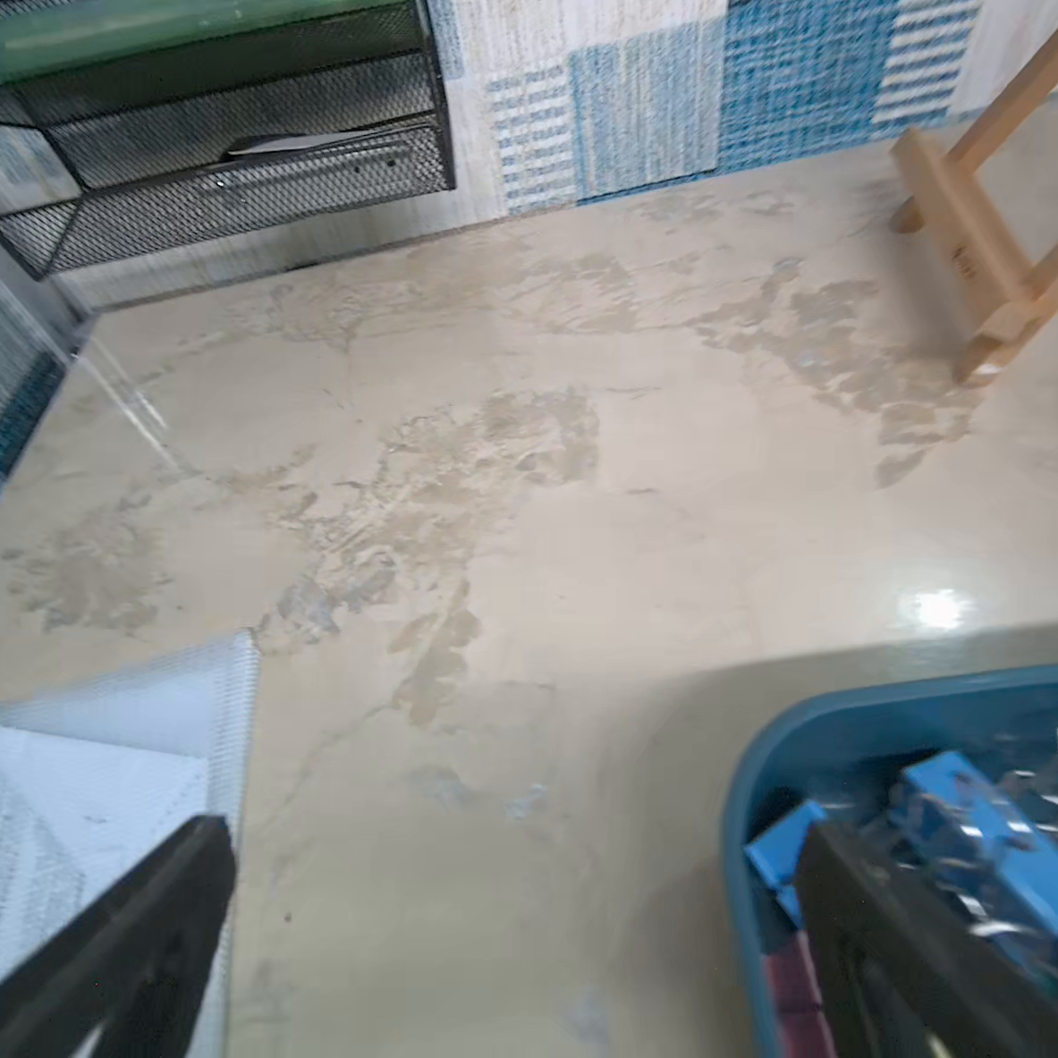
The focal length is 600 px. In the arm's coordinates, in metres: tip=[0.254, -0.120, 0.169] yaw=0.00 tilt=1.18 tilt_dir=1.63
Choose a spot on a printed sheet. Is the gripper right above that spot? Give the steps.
Printed sheet: pixel (63, 823)
Where the gripper would land: (586, 961)
Offset right in the picture: about -0.227 m
Offset up in the picture: about 0.051 m
Picture right, in the arm's axes = (cos(yaw), sin(yaw)) = (cos(0.00), sin(0.00)) = (1.000, 0.000)
Picture up, in the arm's axes = (-sin(yaw), cos(yaw)) = (0.000, 1.000)
Move = offset right * picture right + offset up * picture up = -0.227 * (1.000, 0.000) + 0.051 * (0.000, 1.000) = (-0.227, 0.051) m
Target = tip + move = (0.254, -0.120) + (-0.227, 0.051) = (0.027, -0.069) m
Distance to move = sqrt((-0.227)^2 + 0.051^2) = 0.233 m
Lined up (within 0.02 m)? 0.233 >= 0.02, so no
